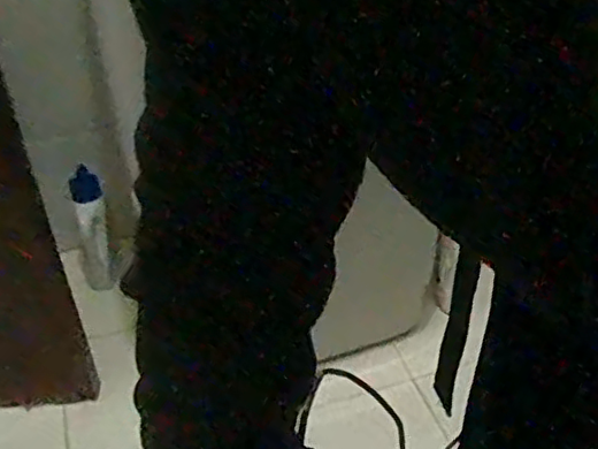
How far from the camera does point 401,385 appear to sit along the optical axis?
50.41 inches

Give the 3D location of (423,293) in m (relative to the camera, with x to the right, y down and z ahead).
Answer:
(0.235, 0.129, 1.331)

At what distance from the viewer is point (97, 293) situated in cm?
147.3

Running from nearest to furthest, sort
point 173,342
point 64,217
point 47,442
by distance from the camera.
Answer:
point 173,342 → point 47,442 → point 64,217

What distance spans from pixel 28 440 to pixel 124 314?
36.0cm

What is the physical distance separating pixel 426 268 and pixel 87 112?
2.282ft

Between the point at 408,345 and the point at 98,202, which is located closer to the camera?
the point at 408,345

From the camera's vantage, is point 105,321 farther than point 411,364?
Yes

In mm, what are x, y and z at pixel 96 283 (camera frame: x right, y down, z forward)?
(-412, 121, 1458)

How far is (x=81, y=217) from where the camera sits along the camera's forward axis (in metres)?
1.418

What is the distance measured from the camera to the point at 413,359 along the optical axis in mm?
1300

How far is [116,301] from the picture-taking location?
1.512 m

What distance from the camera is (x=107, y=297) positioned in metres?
1.497

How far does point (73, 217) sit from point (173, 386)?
1089 millimetres

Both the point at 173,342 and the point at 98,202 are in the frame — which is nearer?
the point at 173,342

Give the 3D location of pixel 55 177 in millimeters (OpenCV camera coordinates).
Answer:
(-456, -87, 1354)

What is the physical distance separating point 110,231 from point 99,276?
9.5cm

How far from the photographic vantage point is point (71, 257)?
139.7 centimetres

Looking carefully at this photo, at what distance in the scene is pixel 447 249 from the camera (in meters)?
1.342

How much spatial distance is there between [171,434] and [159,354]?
0.154 ft

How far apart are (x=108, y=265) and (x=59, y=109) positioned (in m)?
0.333

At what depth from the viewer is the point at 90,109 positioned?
4.388 feet

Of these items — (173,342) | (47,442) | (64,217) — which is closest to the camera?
(173,342)
